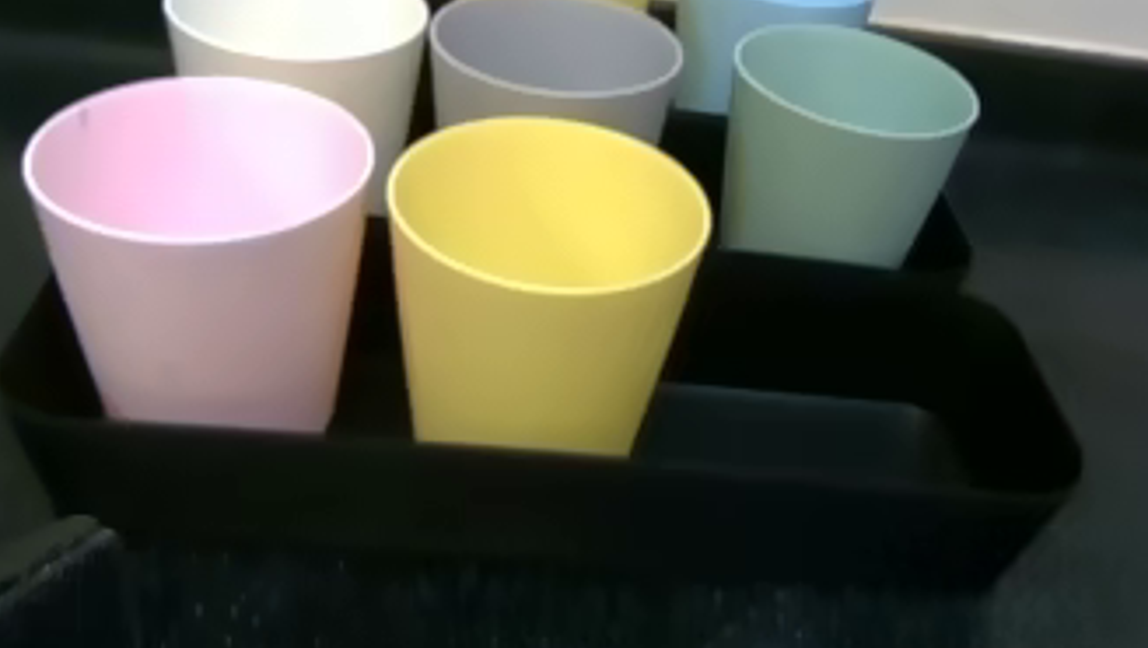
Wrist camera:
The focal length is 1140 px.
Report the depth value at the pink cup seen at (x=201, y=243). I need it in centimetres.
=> 23.1
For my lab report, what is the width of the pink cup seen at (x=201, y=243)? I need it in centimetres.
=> 6.6
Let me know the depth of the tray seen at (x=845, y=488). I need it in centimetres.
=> 26.7
